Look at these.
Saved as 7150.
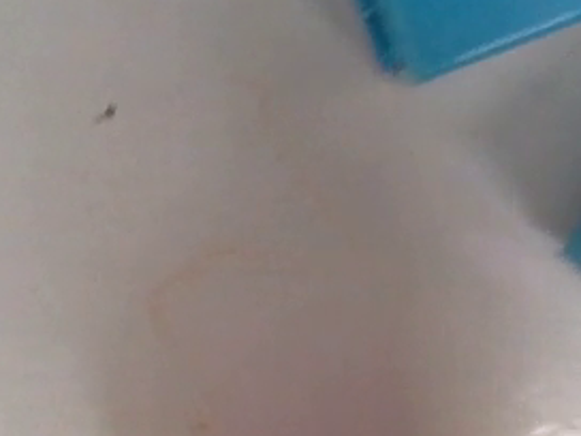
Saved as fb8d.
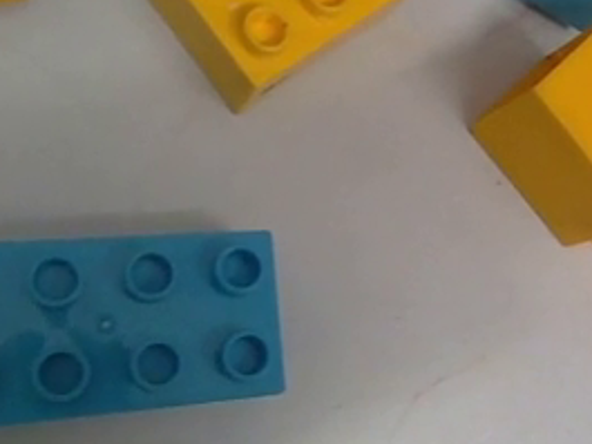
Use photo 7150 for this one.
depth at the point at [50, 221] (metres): 0.103
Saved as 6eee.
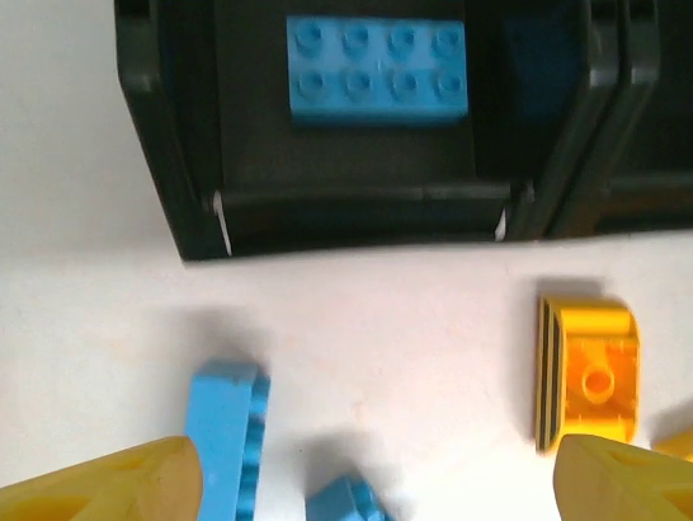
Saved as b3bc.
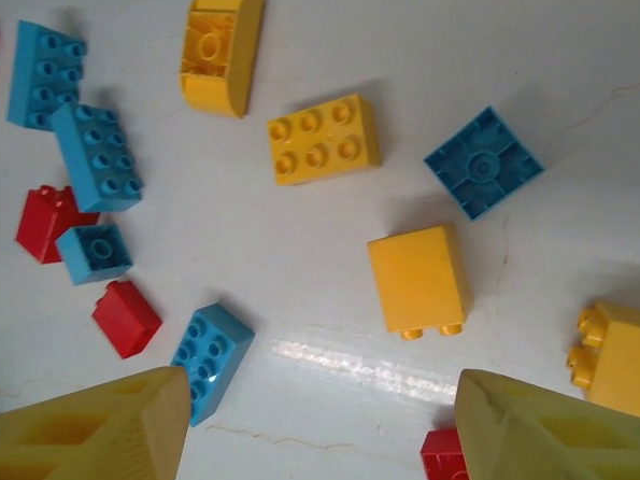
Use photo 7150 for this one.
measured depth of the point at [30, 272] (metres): 0.105
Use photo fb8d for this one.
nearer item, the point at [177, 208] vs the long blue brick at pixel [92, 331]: long blue brick at pixel [92, 331]
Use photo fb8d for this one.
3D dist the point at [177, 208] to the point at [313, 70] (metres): 0.045
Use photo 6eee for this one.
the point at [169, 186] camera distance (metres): 0.137
